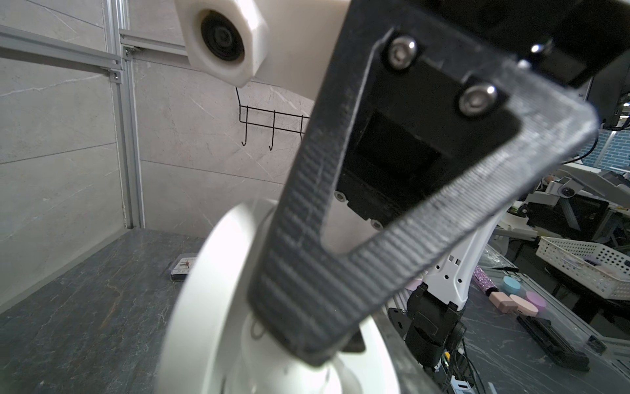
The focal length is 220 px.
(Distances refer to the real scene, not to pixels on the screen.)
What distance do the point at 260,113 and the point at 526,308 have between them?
33.67 inches

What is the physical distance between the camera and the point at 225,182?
669 millimetres

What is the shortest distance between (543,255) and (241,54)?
137.5cm

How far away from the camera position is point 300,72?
0.106 metres

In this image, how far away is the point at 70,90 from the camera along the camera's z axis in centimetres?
46.6

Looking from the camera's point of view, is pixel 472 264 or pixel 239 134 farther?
pixel 239 134

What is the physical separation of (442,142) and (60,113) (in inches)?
27.43

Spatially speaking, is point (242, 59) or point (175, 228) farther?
point (175, 228)

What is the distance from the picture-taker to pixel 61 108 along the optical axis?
1.490 feet

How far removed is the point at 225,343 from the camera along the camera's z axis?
3.9cm

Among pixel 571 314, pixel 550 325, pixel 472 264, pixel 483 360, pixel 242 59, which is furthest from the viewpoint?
pixel 571 314

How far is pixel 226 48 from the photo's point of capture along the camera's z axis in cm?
9.9

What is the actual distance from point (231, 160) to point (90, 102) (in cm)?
32.8

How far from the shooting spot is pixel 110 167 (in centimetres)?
58.9

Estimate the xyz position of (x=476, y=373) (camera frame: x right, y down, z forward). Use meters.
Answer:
(0.311, 0.337, 0.423)

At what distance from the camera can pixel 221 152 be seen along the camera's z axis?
2.102ft

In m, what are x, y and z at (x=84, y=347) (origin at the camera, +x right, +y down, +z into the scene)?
(-0.369, 0.242, 0.353)
